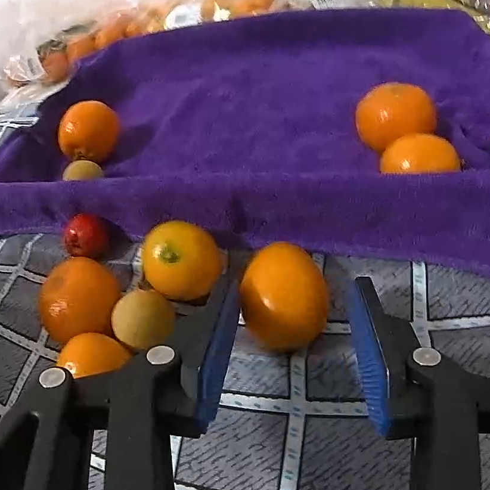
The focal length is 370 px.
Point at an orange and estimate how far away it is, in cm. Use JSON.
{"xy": [284, 296], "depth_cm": 11.6}
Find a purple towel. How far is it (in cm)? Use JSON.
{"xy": [277, 122], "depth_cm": 22.4}
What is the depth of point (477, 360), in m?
0.102
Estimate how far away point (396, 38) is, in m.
0.269
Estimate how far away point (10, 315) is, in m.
0.145
